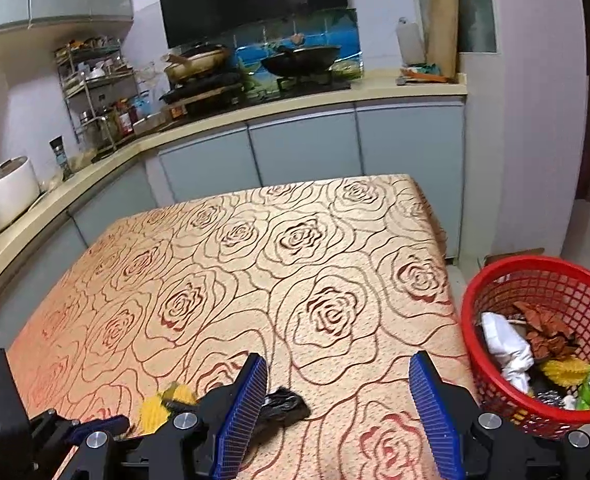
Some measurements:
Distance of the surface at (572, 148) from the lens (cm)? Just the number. 67.1
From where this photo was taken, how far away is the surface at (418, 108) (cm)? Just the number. 95.0
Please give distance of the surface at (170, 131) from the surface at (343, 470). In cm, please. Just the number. 117.3
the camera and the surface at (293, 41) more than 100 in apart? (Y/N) N
